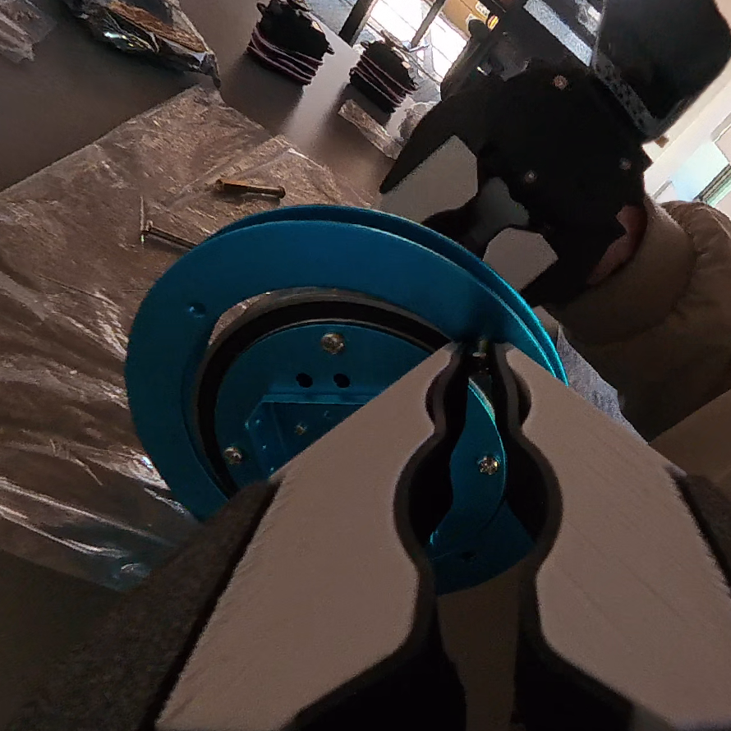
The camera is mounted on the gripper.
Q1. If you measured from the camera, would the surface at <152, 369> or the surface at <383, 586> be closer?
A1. the surface at <383, 586>

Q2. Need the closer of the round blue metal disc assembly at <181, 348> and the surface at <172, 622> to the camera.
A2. the surface at <172, 622>

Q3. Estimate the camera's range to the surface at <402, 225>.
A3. 15.4 cm

